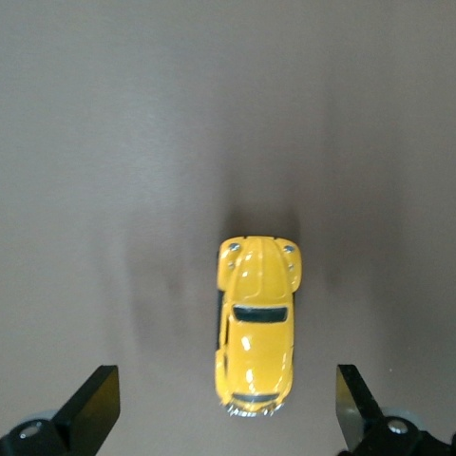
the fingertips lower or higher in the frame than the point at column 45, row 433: higher
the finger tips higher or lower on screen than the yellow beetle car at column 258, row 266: lower
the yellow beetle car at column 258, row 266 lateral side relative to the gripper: right
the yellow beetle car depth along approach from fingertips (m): 0.037
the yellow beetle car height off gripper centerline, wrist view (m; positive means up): 0.041
